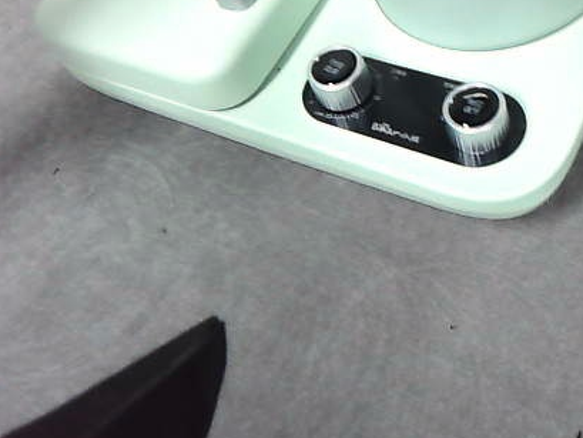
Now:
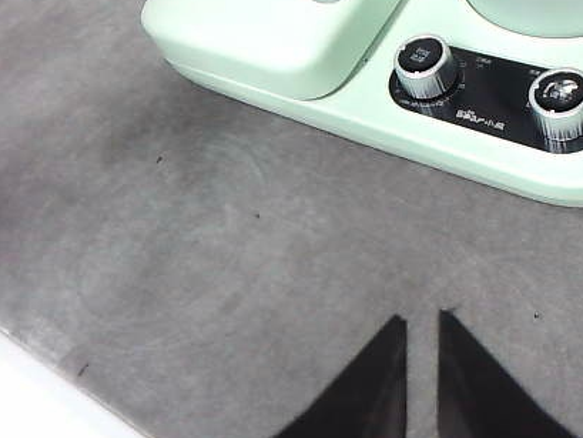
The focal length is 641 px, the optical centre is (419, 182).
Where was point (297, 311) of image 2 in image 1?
hidden
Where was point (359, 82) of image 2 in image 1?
[271, 92]
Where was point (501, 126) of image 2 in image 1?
[416, 139]
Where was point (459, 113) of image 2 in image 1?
[374, 126]
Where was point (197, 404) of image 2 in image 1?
hidden
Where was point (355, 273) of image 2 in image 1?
[270, 288]
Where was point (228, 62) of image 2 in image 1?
[130, 69]
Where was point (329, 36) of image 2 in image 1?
[239, 45]
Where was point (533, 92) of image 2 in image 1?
[447, 106]
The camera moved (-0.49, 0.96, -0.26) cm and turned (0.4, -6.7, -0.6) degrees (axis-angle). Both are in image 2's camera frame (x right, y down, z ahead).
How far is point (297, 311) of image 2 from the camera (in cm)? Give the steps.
Same point in image 1: hidden, so can't triangulate
Depth ~ 38.7 cm
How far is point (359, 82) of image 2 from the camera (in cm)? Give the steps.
Same point in image 1: (271, 92)
Lens distortion: small
With the camera's turn undone = (271, 92) rotated by (-0.4, 6.7, 0.6) degrees = (349, 97)
Parallax in y = 97 - 82 = 15 px
Pixels from centre = 97 - 182 = -85 px
Depth = (focal length * move down - pixels from centre * move ahead) / parallax = (641 * 0.96 - (-85) * (-0.26)) / 15 = (615.36 - 22.1) / 15 = 593.26 / 15 = 39.6 cm
